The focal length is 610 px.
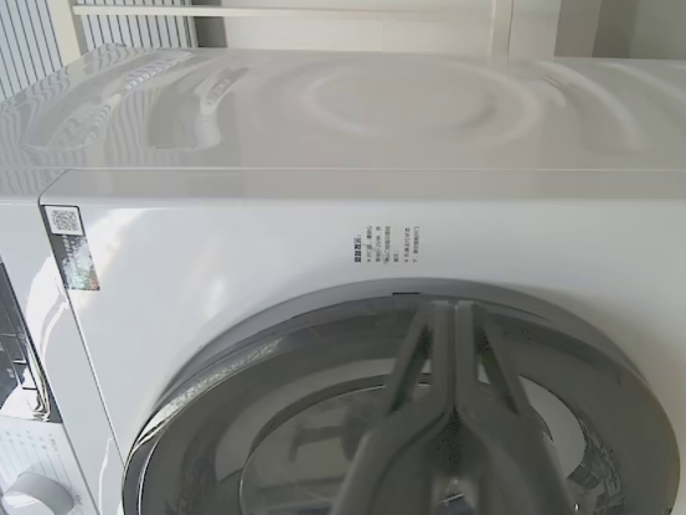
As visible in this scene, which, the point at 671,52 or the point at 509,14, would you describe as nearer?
the point at 671,52

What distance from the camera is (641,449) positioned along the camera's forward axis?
1.539 feet

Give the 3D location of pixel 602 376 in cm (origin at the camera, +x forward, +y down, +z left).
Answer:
(43.6, 9.1, -19.4)

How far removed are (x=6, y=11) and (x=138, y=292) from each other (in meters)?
1.140

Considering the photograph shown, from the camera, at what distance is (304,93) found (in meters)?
0.604

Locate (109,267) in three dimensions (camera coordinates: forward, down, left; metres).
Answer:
(0.461, 0.008, 0.165)

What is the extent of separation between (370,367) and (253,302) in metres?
0.099

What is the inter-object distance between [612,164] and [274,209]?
0.860 feet

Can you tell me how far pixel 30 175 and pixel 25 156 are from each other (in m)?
0.036

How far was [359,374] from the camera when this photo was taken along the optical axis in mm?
465

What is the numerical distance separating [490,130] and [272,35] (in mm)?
862

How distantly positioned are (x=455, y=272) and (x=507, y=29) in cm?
90.9

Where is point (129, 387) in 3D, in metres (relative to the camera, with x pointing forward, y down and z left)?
(0.513, 0.105, 0.170)

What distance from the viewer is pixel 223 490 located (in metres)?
0.536

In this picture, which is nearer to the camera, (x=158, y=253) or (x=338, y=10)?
(x=158, y=253)

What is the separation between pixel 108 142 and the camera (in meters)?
0.520

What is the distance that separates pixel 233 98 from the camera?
23.74 inches

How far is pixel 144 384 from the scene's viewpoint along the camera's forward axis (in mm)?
510

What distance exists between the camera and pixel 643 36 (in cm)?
102.7

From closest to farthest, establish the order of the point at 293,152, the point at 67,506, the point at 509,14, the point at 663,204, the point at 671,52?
the point at 663,204, the point at 293,152, the point at 67,506, the point at 671,52, the point at 509,14

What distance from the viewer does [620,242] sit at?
1.383 ft

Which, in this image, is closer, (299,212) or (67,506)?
(299,212)

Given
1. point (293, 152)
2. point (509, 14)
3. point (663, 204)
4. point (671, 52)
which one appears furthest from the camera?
point (509, 14)
